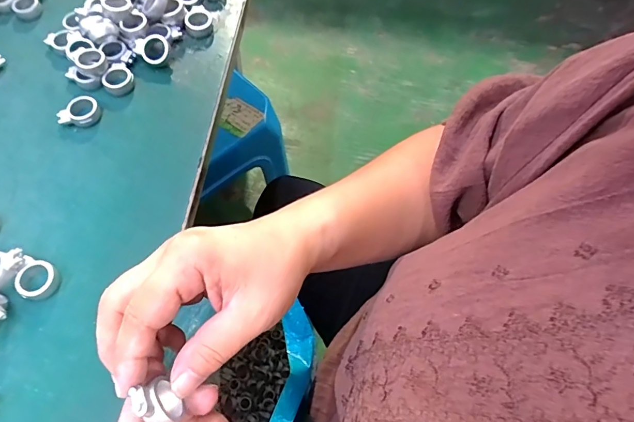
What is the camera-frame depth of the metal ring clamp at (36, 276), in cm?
27.9
